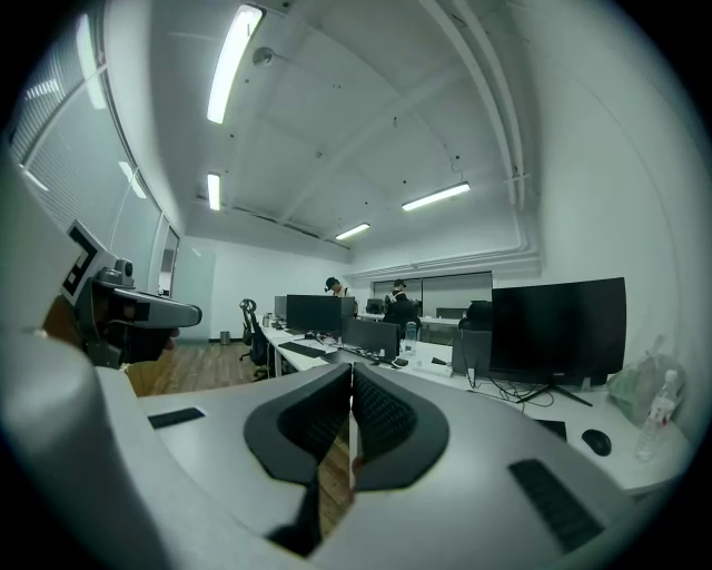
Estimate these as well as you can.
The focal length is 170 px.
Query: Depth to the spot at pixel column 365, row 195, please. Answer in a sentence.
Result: The camera is 3.41 m from the spot at pixel column 365, row 195.
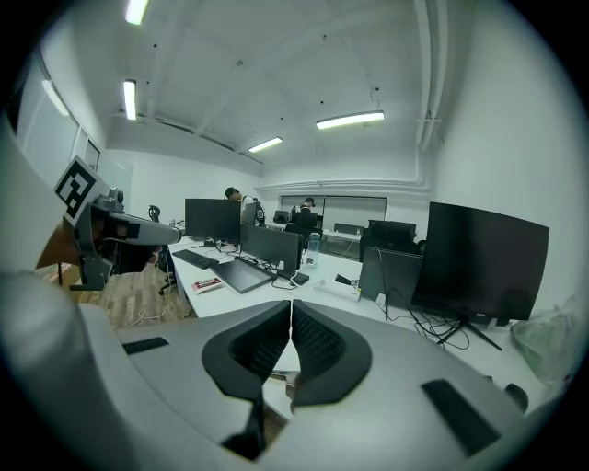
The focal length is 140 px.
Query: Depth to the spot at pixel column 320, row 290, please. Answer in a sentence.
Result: The camera is 0.67 m from the spot at pixel column 320, row 290.
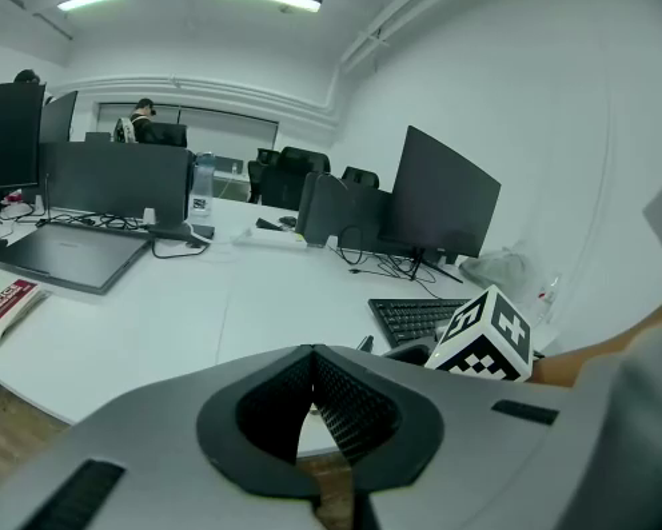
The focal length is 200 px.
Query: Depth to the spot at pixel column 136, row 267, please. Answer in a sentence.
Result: The camera is 0.31 m from the spot at pixel column 136, row 267.
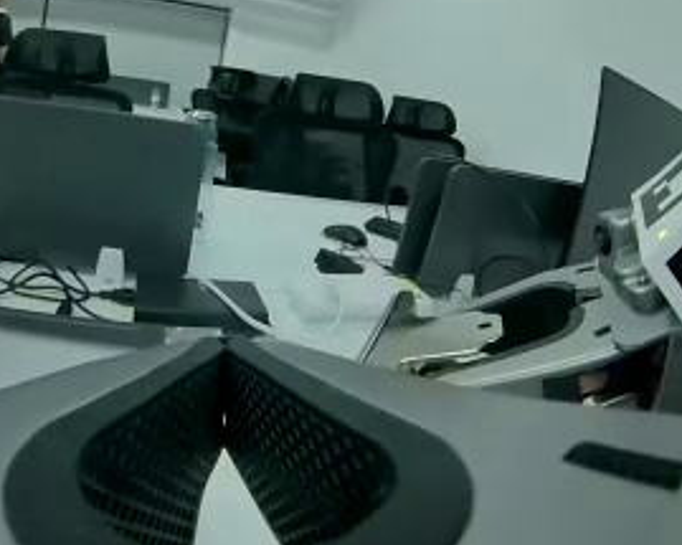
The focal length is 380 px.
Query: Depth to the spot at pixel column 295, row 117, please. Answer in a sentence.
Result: The camera is 1.18 m from the spot at pixel column 295, row 117.
